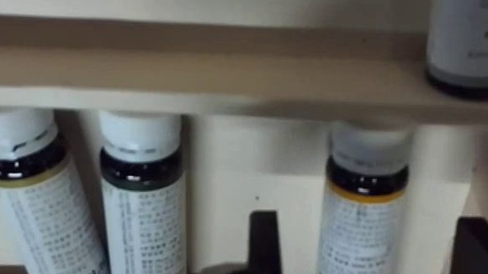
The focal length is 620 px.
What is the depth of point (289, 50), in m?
0.167
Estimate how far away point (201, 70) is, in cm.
15.9
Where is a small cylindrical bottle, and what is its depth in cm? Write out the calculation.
Pixel: (368, 150)
Edges: (322, 225), (398, 234)
Size in the image = sqrt((398 - 322)^2 + (234 - 225)^2) = 77 px
Physical size ≈ 2.2 cm
Distance from the camera = focal length * physical size / size in the image = 620 * 2.2 / 77 = 17.7 cm
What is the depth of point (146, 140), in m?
0.161
